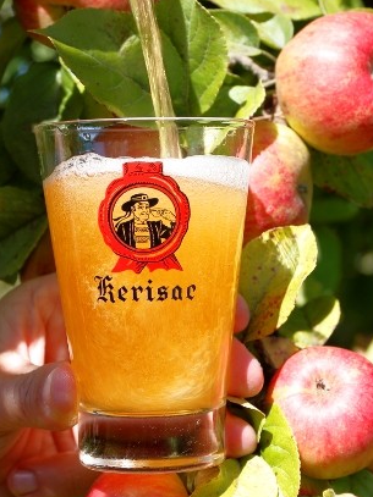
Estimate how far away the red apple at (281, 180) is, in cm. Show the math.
Edge pixels: (259, 119), (247, 243)
Real span ≈ 4.9 cm
Span in pixels = √((259 - 247)² + (243 - 119)²) = 125 px
Focal length ≈ 1500 px
Depth = focal length · real span / span in pixels = 1500 · 4.9 / 125 = 58.8 cm
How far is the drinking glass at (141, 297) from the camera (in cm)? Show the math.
Edge pixels: (141, 118), (141, 470)
Real span ≈ 11.8 cm
Span in pixels = 470 - 118 = 352 px
Depth = focal length · real span / span in pixels = 1500 · 11.8 / 352 = 50.3 cm
